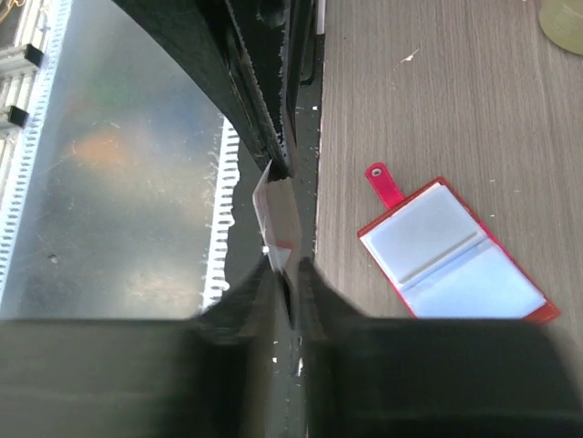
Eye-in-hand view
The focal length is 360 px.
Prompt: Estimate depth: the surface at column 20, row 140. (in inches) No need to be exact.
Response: 23 inches.

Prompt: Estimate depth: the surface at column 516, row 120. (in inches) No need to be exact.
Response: 14 inches.

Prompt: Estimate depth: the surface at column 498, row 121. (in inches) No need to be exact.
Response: 14 inches.

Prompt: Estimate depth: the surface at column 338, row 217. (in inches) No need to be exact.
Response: 15 inches.

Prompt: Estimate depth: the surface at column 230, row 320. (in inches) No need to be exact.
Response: 3 inches.

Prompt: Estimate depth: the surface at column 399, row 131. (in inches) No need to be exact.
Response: 15 inches.

